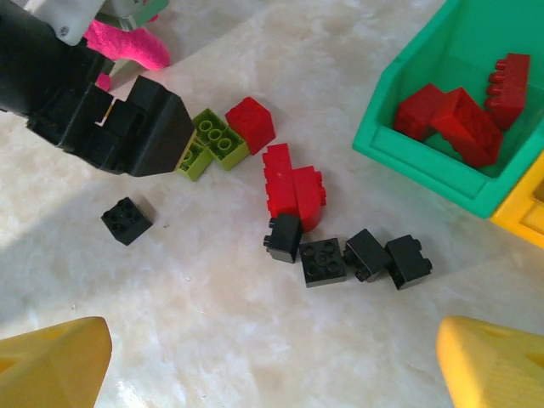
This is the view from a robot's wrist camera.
Input: Before I do anything, I need to know how wide the lone black lego is. Tell me briefly.
Output: Around 3.1 centimetres across.
